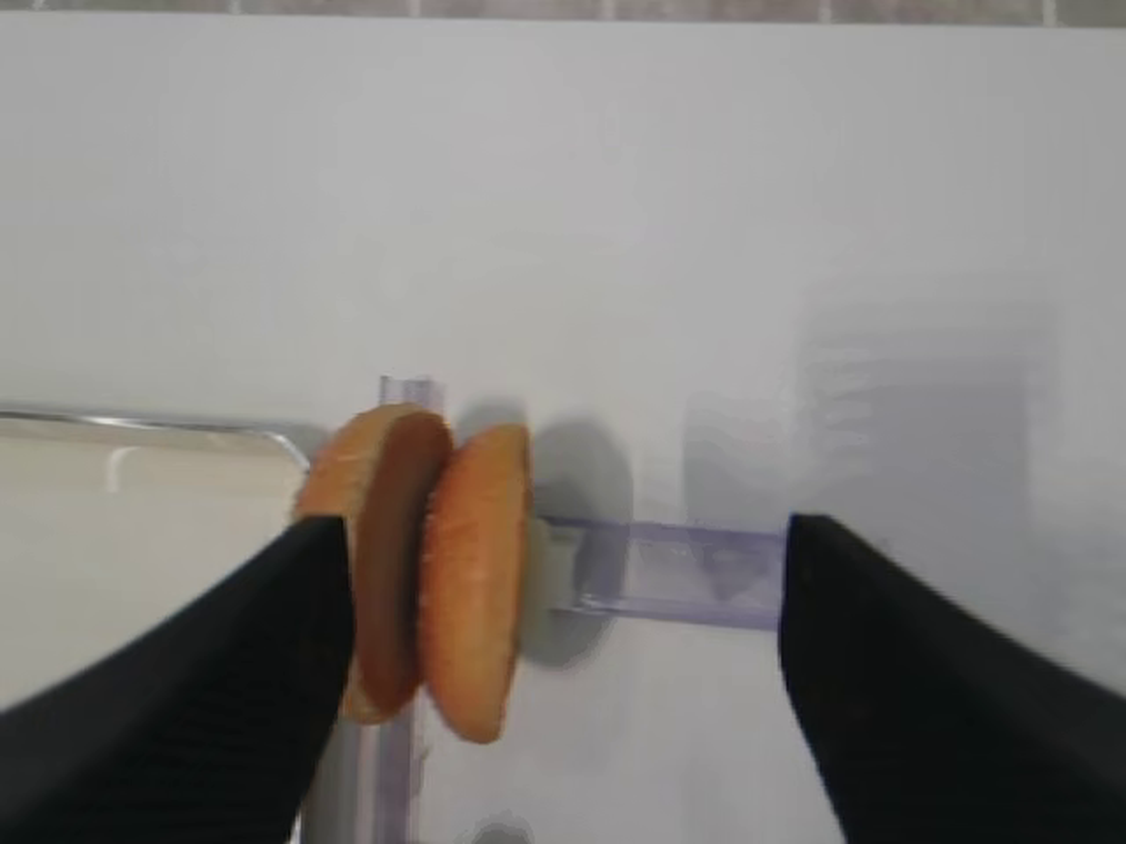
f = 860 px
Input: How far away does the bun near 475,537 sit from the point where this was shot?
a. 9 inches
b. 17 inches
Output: a.
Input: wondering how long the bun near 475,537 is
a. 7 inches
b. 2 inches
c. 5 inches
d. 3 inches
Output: d.
